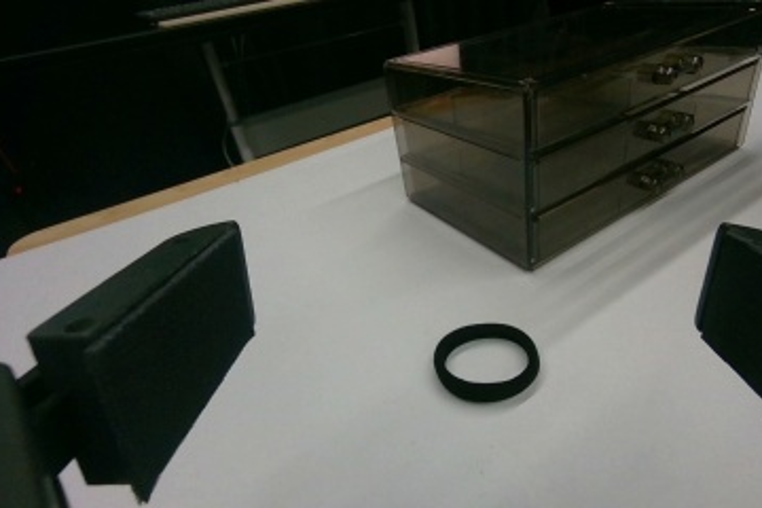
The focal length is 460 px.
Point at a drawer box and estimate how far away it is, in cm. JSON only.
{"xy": [547, 106], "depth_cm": 21.8}
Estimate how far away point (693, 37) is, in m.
0.26
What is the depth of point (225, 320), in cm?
8.1
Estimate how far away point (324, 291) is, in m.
0.27
